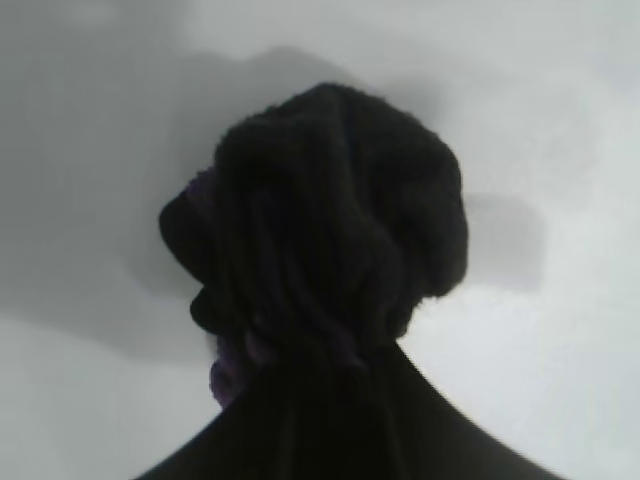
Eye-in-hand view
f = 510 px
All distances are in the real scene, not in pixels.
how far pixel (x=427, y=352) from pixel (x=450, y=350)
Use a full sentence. Pixel (x=427, y=352) and pixel (x=450, y=350) sit about 0.6 centimetres from each other.
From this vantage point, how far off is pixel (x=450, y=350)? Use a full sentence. Pixel (x=450, y=350) has a depth from the camera of 14.3 centimetres.
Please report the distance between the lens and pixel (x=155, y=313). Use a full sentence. From the lens, pixel (x=155, y=313) is about 13.4 centimetres away.
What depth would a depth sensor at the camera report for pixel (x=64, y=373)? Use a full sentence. The distance between the lens and pixel (x=64, y=373) is 13.8 centimetres.
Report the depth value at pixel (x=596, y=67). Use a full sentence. Pixel (x=596, y=67) appears at a camera distance of 12.5 centimetres.
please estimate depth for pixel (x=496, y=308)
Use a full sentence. Along the camera's viewing axis, pixel (x=496, y=308) is 14.0 centimetres out.
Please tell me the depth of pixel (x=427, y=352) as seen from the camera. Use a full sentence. In camera coordinates, pixel (x=427, y=352) has a depth of 14.3 centimetres.
